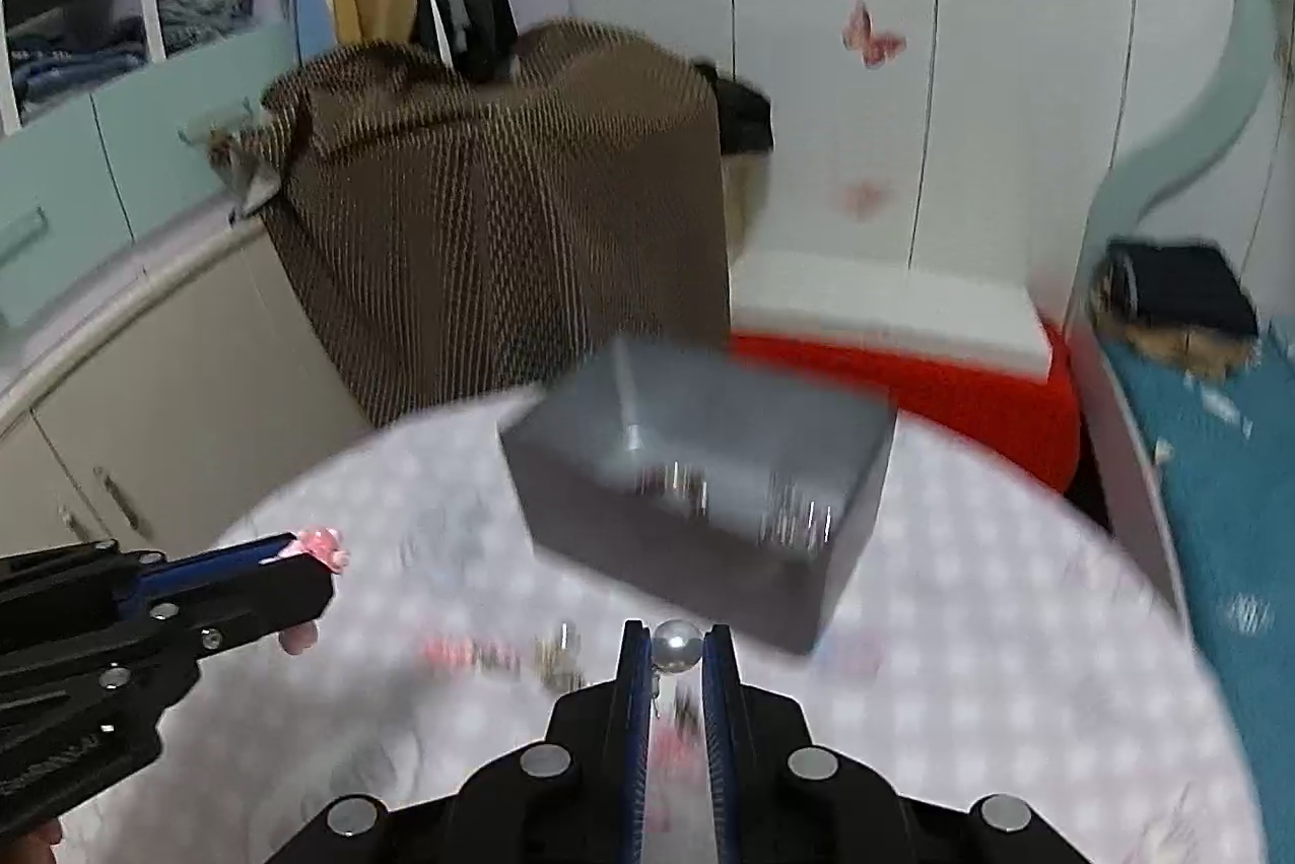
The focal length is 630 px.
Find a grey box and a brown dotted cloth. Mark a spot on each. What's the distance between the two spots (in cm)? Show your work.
Grey box: at (642, 405), depth ≈ 32.8 cm
Brown dotted cloth: at (462, 240), depth ≈ 65.0 cm
Offset in the image plane ≈ 32.8 cm
Depth offset = 65.0 - 32.8 = 32.2 cm
Straight-line distance = √(offset in the image plane² + depth offset²) = √(32.8² + 32.2²) = 46.0 cm
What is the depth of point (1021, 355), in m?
0.968
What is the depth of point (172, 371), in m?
0.604
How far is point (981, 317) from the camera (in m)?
1.053
